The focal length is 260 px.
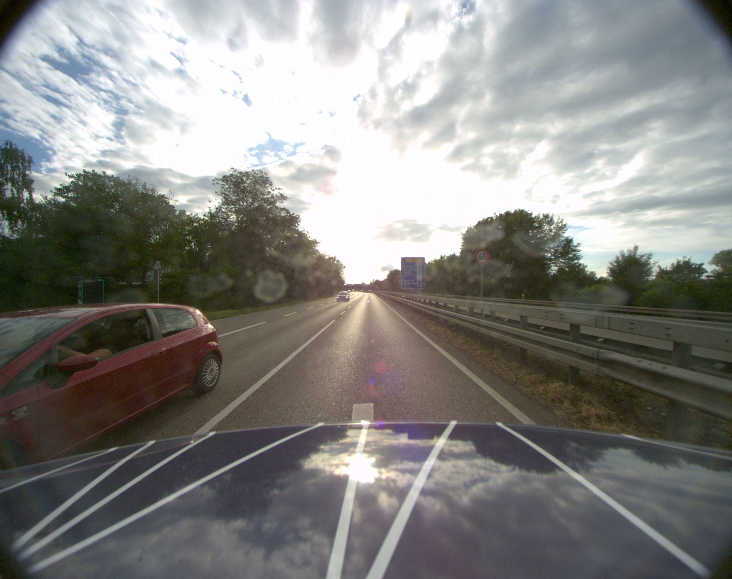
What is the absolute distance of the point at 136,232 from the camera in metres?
30.6

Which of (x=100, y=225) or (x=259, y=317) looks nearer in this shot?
(x=259, y=317)

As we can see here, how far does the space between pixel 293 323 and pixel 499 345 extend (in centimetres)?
1075

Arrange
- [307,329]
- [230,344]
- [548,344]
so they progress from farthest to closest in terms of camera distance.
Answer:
1. [307,329]
2. [230,344]
3. [548,344]

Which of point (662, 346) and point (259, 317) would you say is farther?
point (259, 317)

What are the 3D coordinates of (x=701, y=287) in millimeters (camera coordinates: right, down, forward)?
(28840, -442, 22200)

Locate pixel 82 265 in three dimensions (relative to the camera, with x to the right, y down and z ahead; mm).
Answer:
(-27761, -2663, 25007)

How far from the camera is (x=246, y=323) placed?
14.2 meters

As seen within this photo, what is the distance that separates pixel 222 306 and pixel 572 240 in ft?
117

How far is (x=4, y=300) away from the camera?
20.3 meters

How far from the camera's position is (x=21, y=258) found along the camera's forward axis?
2089 cm

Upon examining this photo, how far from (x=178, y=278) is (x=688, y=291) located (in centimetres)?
4297

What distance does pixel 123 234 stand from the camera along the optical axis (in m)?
27.9

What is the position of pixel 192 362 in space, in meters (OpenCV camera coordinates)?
(-2.52, 1.02, 3.71)

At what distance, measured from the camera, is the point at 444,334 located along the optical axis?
8858mm

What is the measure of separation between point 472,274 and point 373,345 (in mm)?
36623

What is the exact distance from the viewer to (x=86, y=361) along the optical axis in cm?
271

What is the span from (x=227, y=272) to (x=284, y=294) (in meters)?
10.4

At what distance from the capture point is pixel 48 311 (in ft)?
71.9

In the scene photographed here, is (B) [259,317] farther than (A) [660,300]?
No

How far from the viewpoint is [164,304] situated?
18.6m

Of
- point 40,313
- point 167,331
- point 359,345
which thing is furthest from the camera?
point 40,313

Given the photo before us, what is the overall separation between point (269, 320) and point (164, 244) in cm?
3041
